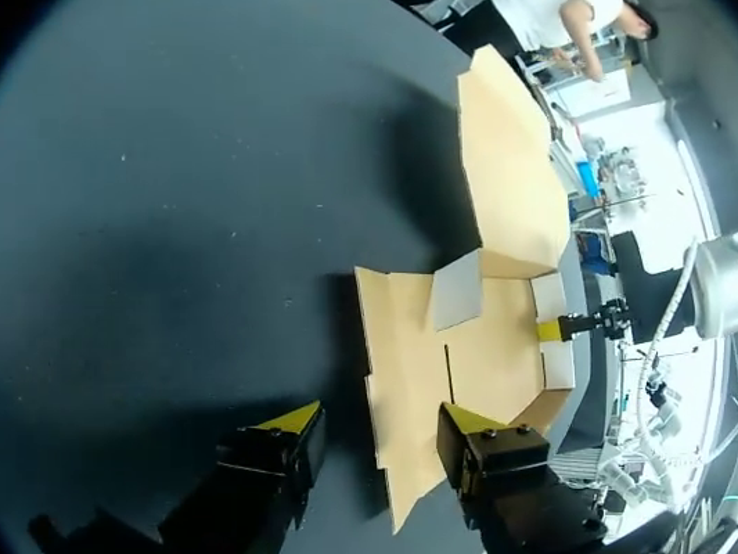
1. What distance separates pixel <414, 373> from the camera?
Depth: 6.3 in.
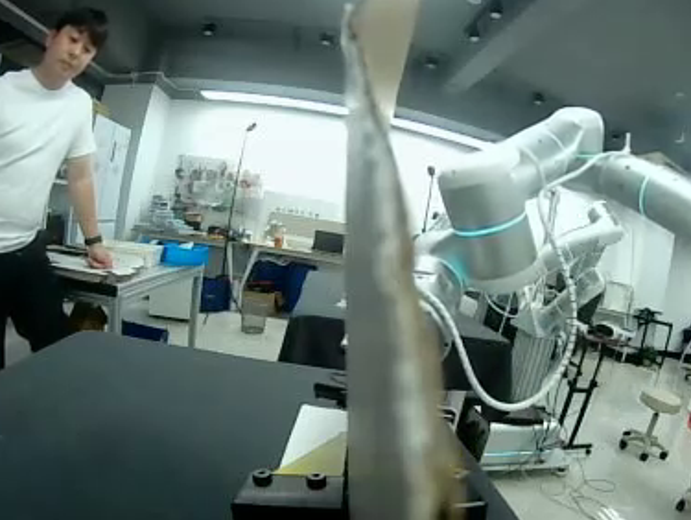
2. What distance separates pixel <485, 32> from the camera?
Depth: 115.3 in.
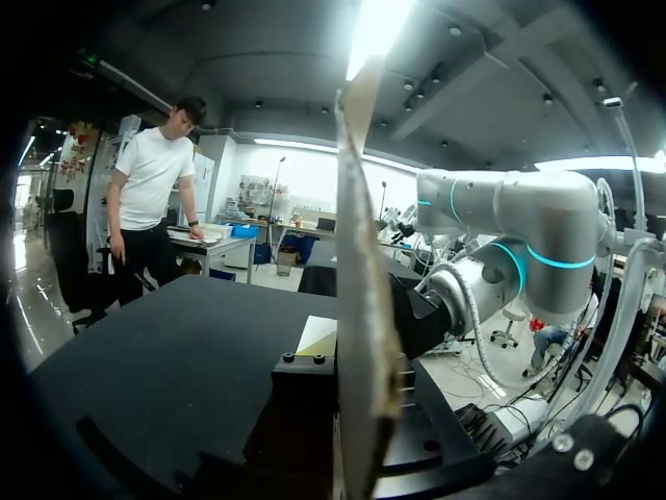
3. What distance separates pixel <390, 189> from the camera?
Depth: 187.8 in.
